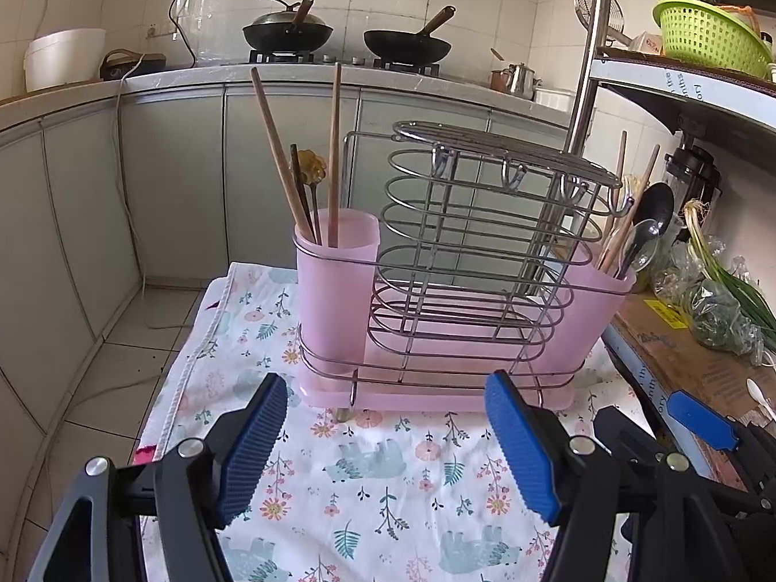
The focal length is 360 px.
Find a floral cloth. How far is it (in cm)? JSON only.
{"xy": [379, 524], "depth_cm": 22.3}
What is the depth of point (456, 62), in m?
1.325
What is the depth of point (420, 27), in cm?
123.0
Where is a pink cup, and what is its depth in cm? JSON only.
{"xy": [334, 291], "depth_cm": 23.8}
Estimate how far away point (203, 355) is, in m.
0.311
